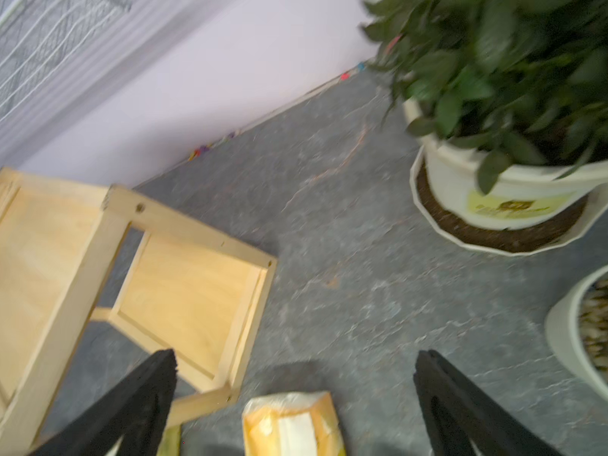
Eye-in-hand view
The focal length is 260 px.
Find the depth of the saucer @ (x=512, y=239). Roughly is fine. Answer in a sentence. I'd say 26 centimetres.
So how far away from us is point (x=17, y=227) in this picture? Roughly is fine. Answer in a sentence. The camera is 26 centimetres from point (x=17, y=227).
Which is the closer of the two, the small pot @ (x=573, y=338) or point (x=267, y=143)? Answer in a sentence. The small pot @ (x=573, y=338) is nearer the lens.
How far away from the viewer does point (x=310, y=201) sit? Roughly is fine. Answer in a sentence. It's roughly 37 centimetres from the lens.
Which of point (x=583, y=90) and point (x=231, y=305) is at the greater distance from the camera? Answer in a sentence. That's point (x=231, y=305).
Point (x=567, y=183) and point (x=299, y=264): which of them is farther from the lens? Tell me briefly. Farther: point (x=299, y=264)
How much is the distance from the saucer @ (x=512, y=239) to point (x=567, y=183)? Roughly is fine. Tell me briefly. Around 13 centimetres.
